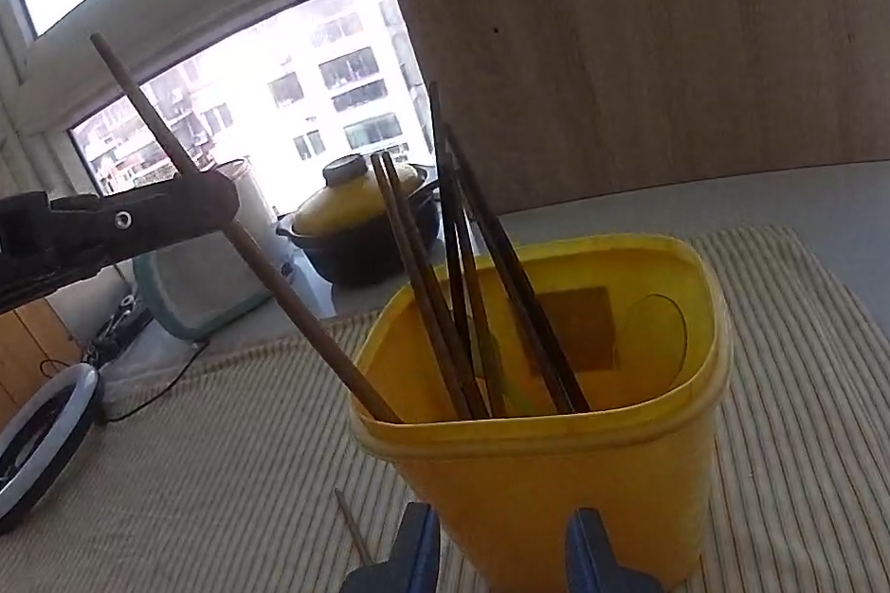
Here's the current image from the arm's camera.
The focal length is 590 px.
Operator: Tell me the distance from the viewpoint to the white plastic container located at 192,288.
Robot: 58.5 centimeters.
